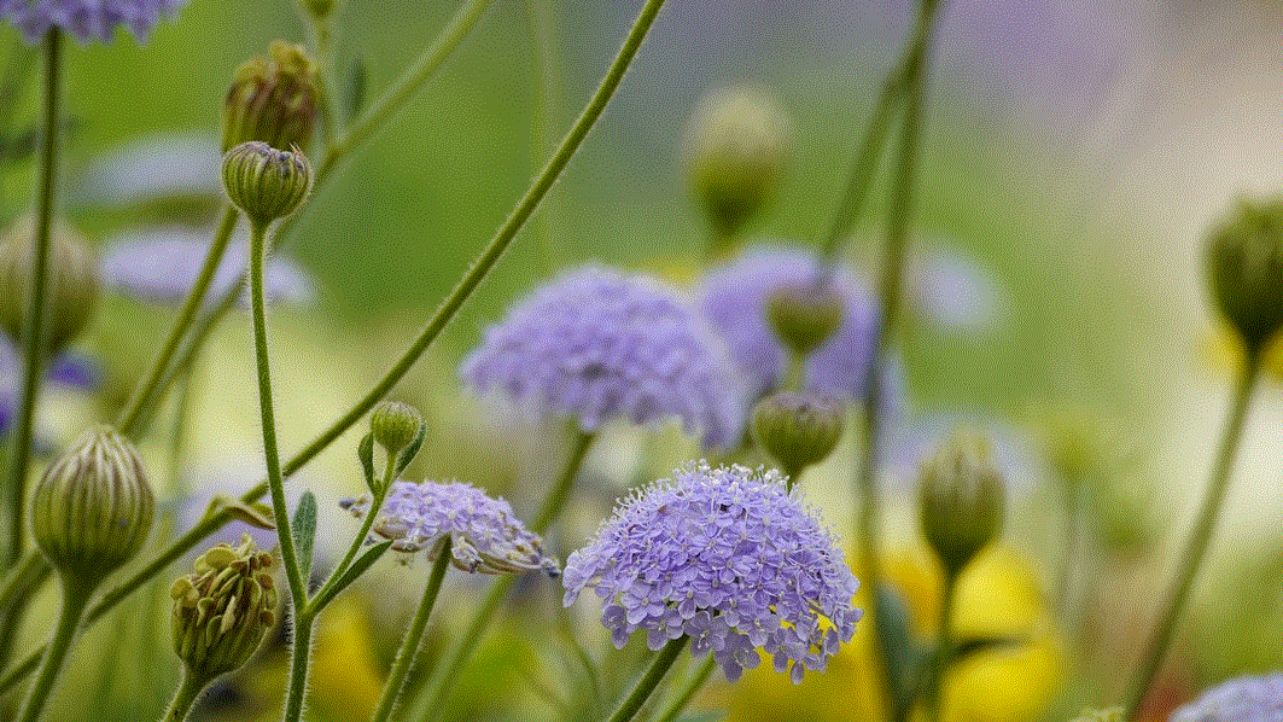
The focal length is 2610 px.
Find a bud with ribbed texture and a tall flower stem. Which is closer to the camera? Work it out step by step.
Bud with ribbed texture: at (93, 507), depth ≈ 34.8 cm
Tall flower stem: at (1196, 536), depth ≈ 50.1 cm
Depths: 34.8 < 50.1
Closer: bud with ribbed texture
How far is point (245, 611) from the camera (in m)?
0.345
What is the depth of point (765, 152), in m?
0.581
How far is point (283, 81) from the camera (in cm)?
39.5
